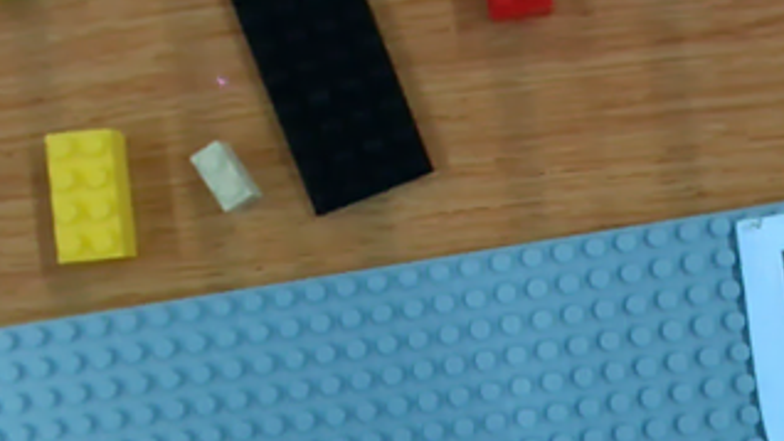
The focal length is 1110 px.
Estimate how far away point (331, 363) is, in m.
0.28
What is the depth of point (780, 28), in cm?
28.0
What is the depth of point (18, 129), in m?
0.29
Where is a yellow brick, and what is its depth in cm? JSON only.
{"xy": [89, 183], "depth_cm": 27.4}
